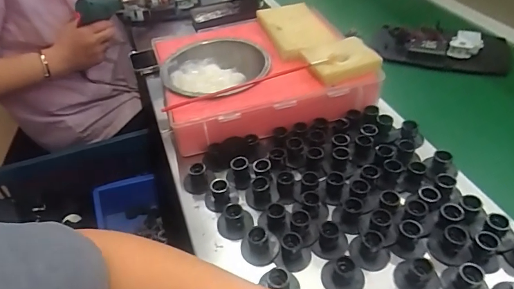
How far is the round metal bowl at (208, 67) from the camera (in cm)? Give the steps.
Opposite edges: (161, 79), (265, 51)
Real span ≈ 16.6 cm
Span in the image = √((265 - 161)² + (79 - 51)²) = 108 px
Focal length ≈ 390 px
Distance = focal length × real span / span in the image = 390 × 16.6 / 108 = 59.9 cm
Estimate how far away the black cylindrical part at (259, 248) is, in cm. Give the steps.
Opposite edges: (243, 237), (273, 260)
Real span ≈ 4.1 cm
Span in the image = √((273 - 243)² + (260 - 237)²) = 38 px
Distance = focal length × real span / span in the image = 390 × 4.1 / 38 = 42.1 cm
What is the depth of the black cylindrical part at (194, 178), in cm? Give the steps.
Opposite edges: (196, 162), (196, 195)
Real span ≈ 4.1 cm
Span in the image = 195 - 162 = 33 px
Distance = focal length × real span / span in the image = 390 × 4.1 / 33 = 48.5 cm
